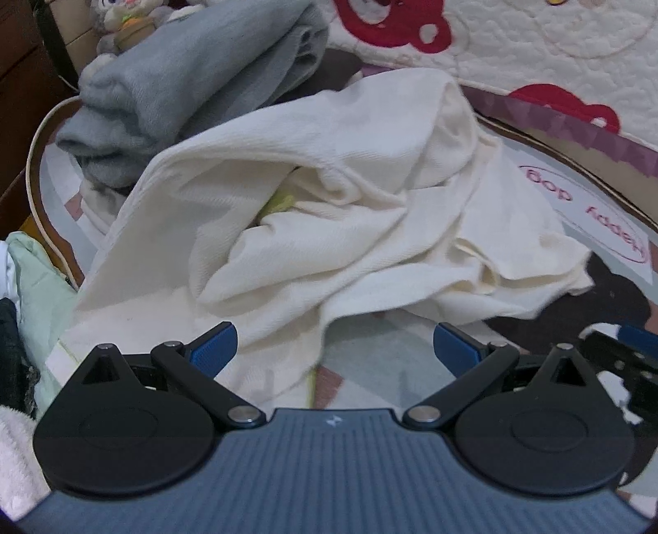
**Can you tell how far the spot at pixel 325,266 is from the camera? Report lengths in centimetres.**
Approx. 26.0 centimetres

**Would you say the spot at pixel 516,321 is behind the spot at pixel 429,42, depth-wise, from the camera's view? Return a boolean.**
False

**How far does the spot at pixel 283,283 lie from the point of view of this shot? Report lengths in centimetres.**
Approx. 26.4 centimetres

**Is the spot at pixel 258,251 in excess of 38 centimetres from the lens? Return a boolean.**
False

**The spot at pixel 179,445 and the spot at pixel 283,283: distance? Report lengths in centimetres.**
Approx. 21.8 centimetres

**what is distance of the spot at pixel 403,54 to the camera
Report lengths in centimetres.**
Approx. 42.2 centimetres

